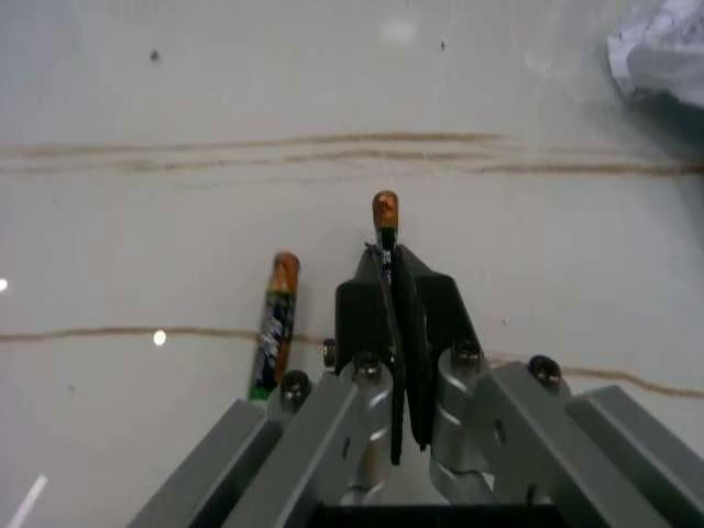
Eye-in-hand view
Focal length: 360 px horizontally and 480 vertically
[request] what is distance of the spot at (646, 238) to the camera
[reply] 14.3 cm
[request] Report the depth difference of the spot at (436, 263) with respect to the spot at (441, 442).
[reply] 4.6 cm
[request] How much distance separates the camera from the spot at (59, 507)?
[reply] 9.7 cm
